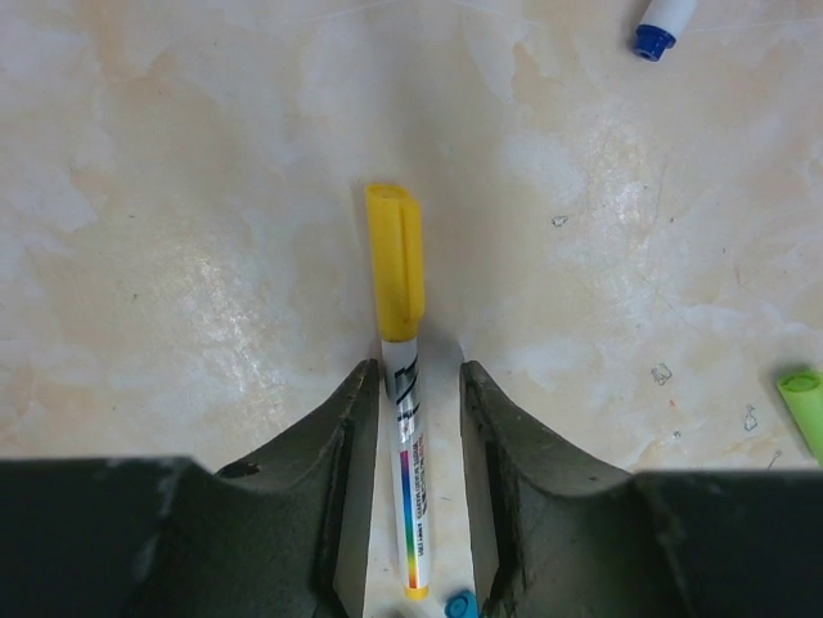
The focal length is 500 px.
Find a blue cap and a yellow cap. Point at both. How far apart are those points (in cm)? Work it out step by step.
Blue cap: at (652, 41), depth ≈ 11.7 cm
Yellow cap: at (395, 225), depth ≈ 12.8 cm
Gap across the image ≈ 7.4 cm
Depth gap = 12.8 − 11.7 = 1.1 cm
Total distance = √(gap across the image² + depth gap²) = √(7.4² + 1.1²) = 7.5 cm
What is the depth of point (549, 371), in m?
0.156
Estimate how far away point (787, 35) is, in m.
0.125
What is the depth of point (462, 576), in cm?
18.5
